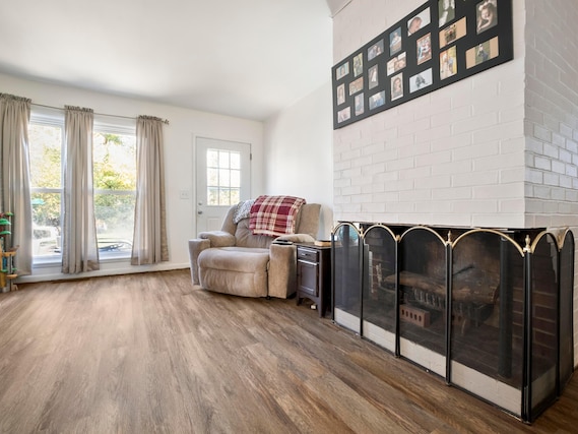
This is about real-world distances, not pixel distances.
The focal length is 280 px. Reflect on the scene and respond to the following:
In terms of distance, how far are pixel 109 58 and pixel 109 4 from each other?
85 cm

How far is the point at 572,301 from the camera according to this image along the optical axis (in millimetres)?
1374

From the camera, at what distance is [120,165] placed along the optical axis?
3961 millimetres

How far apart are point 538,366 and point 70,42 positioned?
159 inches

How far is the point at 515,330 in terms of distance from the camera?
113 centimetres

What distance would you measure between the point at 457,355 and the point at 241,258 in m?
1.93

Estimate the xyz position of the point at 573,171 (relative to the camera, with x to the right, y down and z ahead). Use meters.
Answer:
(1.48, -0.24, 1.39)

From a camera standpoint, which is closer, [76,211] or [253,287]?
[253,287]

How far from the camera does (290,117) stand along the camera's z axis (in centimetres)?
408

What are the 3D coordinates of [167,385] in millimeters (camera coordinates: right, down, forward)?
(-585, 814, 1396)

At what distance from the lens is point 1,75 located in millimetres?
3288

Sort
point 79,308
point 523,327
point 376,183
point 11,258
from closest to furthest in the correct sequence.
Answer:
point 523,327, point 376,183, point 79,308, point 11,258

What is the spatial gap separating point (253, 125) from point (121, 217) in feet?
7.95

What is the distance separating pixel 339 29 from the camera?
2.13m

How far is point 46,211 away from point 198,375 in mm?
3378

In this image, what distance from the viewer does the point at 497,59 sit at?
3.86ft

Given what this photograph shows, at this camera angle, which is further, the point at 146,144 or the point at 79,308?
the point at 146,144

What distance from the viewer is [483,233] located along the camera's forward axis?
1.22 metres

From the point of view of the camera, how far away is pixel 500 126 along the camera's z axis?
1.17m

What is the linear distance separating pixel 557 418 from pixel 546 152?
3.64 ft

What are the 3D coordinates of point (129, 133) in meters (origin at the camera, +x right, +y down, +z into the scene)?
(-2.18, -1.15, 4.00)

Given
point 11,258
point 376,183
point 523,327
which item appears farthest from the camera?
point 11,258

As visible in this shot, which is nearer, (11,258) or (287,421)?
(287,421)
